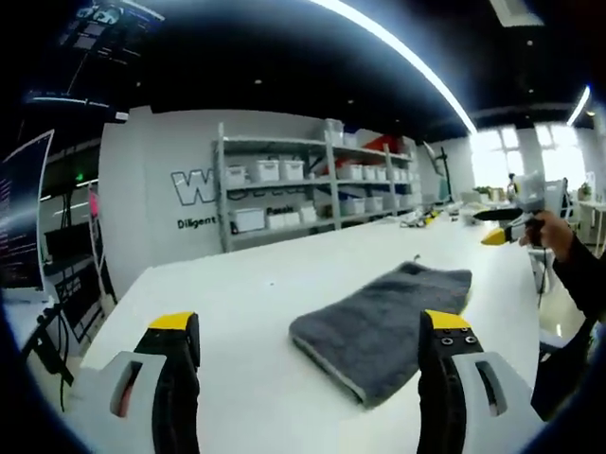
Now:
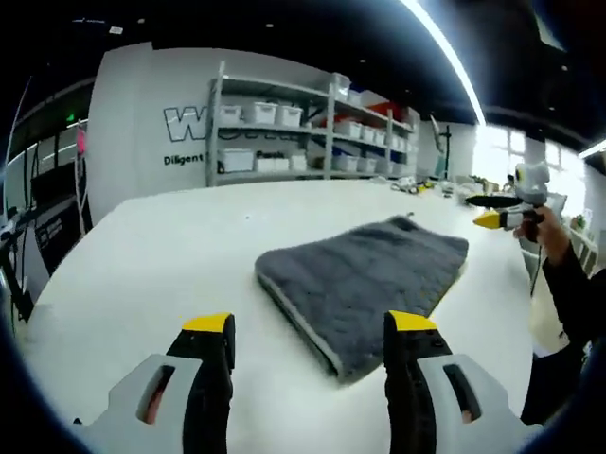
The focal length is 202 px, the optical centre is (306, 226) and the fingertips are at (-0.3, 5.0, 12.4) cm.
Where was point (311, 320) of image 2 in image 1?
[340, 367]
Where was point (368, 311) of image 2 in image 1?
[383, 355]
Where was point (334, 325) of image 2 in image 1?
[357, 369]
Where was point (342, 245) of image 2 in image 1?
[359, 302]
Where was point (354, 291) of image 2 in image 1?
[371, 341]
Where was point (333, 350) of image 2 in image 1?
[358, 385]
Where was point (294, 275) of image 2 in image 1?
[323, 335]
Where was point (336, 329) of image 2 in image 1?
[358, 371]
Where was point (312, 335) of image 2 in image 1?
[342, 377]
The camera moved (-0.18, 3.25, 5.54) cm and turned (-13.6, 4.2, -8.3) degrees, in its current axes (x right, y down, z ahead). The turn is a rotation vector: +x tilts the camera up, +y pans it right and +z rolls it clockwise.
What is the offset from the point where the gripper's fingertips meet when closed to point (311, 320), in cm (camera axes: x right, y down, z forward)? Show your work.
Match in image 1: (340, 367)
Lens distortion: too large to triangulate
Estimated depth ≈ 15.8 cm
Right of the camera ≈ 0.5 cm
Down from the camera ≈ 8.0 cm
From the fingertips = (right, down, depth) - fingertips = (0.5, 8.0, 15.8) - (-0.3, 5.0, 12.4) = (0.8, 3.0, 3.4) cm
Between the fingers? no
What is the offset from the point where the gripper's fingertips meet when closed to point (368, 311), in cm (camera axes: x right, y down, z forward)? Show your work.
Match in image 1: (383, 355)
Lens distortion: too large to triangulate
Estimated depth ≈ 16.7 cm
Right of the camera ≈ 5.7 cm
Down from the camera ≈ 7.8 cm
From the fingertips = (right, down, depth) - fingertips = (5.7, 7.8, 16.7) - (-0.3, 5.0, 12.4) = (6.0, 2.8, 4.3) cm
Between the fingers? no
